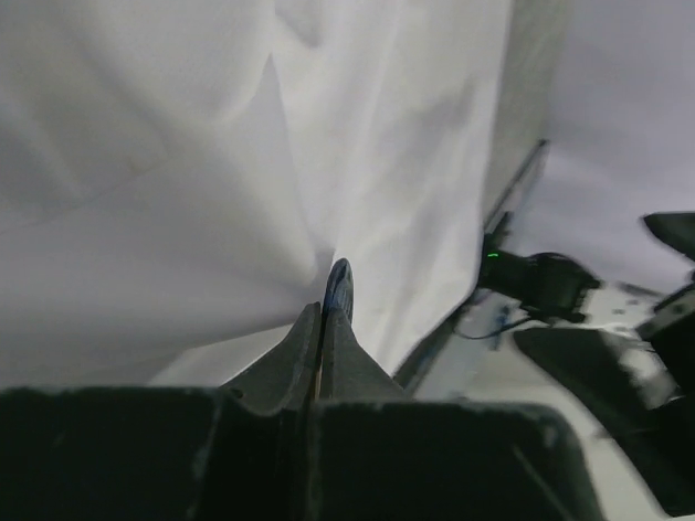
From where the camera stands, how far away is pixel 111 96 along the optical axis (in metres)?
0.125

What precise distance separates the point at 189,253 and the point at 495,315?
2.748 feet

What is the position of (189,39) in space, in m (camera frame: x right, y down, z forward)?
(-0.051, -0.072, 0.139)

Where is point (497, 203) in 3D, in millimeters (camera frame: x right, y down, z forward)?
(216, -82, 623)

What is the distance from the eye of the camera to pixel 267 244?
0.209 meters

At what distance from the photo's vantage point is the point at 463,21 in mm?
304

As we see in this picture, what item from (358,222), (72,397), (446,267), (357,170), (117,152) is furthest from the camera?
(446,267)

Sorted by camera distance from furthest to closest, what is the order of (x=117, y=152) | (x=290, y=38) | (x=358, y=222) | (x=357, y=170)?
(x=358, y=222) → (x=357, y=170) → (x=290, y=38) → (x=117, y=152)

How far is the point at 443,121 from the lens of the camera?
1.105 feet

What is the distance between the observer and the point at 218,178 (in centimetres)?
16.9

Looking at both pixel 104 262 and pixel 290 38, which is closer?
pixel 104 262

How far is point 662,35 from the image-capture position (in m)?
0.578

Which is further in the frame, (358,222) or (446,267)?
(446,267)

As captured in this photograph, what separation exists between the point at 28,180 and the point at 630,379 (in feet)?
0.957

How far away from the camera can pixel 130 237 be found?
145 millimetres

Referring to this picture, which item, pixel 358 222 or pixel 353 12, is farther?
pixel 358 222

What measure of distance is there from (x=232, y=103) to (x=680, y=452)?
0.895 feet

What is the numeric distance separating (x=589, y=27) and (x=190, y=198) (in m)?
0.680

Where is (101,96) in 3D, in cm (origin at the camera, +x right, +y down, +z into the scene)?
(-7.0, -4.7, 12.2)

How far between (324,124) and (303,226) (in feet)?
0.175

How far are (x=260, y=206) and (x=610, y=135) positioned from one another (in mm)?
706

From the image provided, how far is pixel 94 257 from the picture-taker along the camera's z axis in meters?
0.137

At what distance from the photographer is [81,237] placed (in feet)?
0.430
